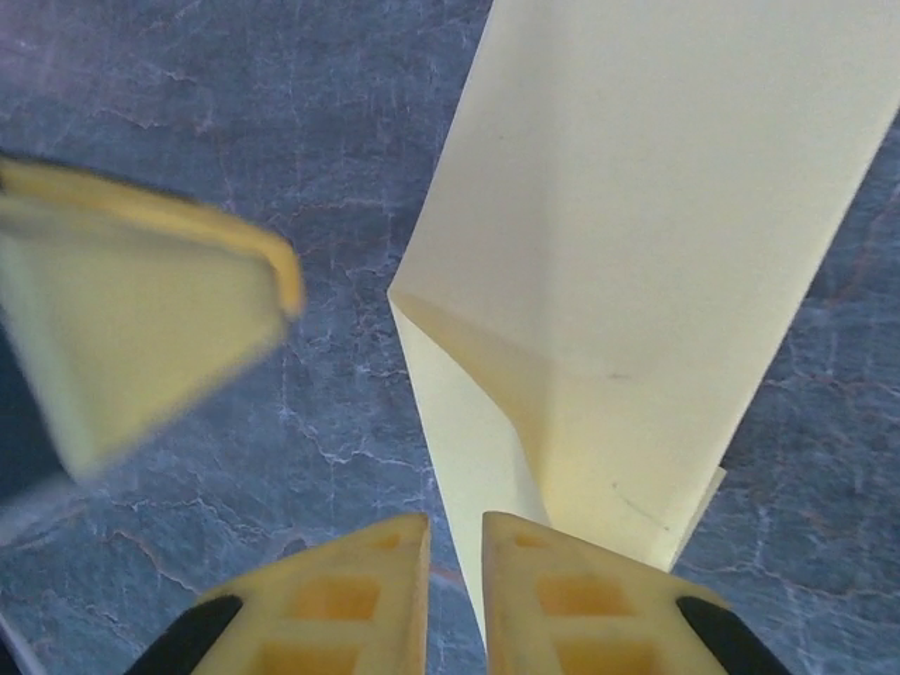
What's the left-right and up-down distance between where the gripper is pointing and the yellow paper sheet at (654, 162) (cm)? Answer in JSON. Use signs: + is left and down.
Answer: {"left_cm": -4.5, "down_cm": -5.3}
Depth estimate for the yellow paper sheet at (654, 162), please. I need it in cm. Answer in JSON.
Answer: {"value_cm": 12.4}
